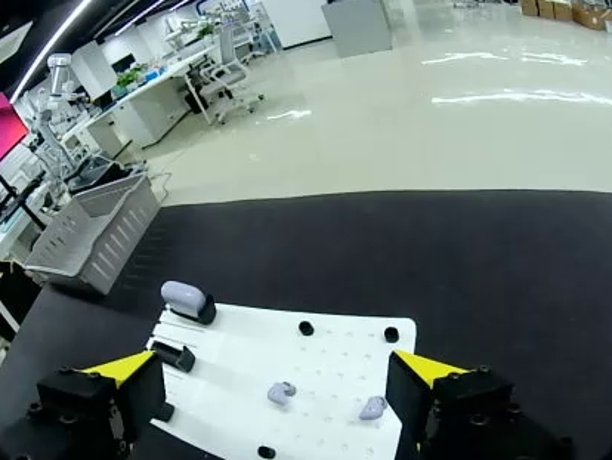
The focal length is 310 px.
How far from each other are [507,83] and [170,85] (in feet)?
13.081

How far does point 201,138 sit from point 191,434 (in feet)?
10.550

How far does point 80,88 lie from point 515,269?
696.6cm

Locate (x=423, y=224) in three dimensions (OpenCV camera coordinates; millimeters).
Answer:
(133, -8, 339)

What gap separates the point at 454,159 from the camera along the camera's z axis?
158.8 centimetres

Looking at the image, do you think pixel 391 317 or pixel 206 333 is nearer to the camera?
pixel 391 317

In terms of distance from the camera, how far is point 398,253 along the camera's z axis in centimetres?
32.1

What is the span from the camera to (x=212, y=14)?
13.909 feet

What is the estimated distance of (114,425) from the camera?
0.194 ft

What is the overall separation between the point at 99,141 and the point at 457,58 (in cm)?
464.2

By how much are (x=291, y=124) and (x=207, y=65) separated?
166.0 cm

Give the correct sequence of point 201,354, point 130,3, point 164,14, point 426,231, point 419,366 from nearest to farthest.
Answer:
1. point 419,366
2. point 201,354
3. point 426,231
4. point 130,3
5. point 164,14

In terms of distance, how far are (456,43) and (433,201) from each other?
3.849 metres

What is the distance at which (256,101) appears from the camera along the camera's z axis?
3253mm

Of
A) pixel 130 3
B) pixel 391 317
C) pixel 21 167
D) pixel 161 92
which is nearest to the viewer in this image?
pixel 391 317

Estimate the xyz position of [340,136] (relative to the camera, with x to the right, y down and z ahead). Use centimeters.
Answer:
(24.8, -65.7, 213.3)

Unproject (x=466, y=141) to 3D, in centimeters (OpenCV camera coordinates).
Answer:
(97.2, -54.4, 166.7)

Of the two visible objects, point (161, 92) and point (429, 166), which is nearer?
point (429, 166)

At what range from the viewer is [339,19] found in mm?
3196

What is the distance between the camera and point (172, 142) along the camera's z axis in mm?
3349

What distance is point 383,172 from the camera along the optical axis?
1.696 meters

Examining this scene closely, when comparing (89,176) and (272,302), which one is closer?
(272,302)

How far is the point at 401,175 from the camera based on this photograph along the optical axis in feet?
5.366
